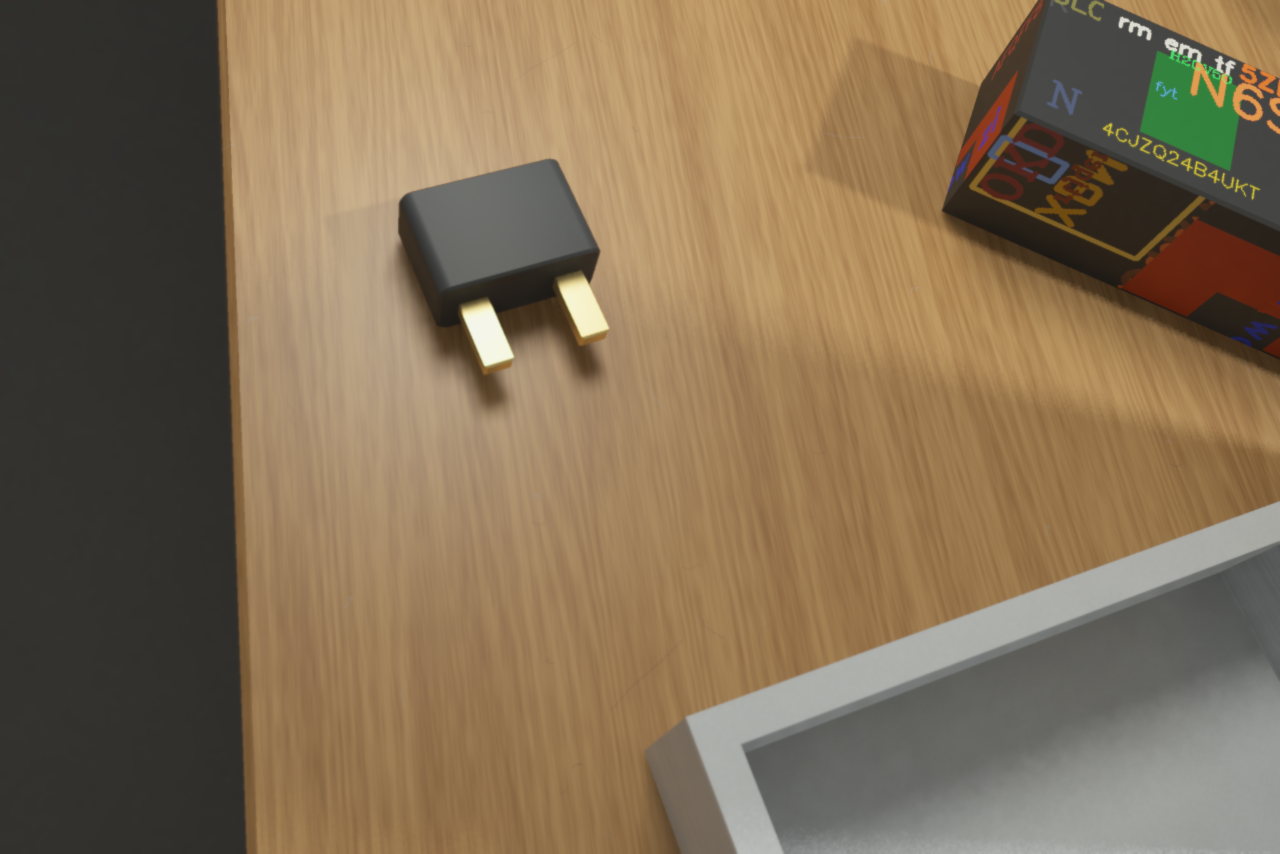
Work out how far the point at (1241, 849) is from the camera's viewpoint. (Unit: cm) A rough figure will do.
24 centimetres.
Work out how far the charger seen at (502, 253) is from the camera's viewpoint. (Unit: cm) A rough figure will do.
25 centimetres.
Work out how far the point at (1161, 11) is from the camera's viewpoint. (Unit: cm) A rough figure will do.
35 centimetres.
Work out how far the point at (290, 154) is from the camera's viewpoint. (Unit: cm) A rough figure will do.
27 centimetres.
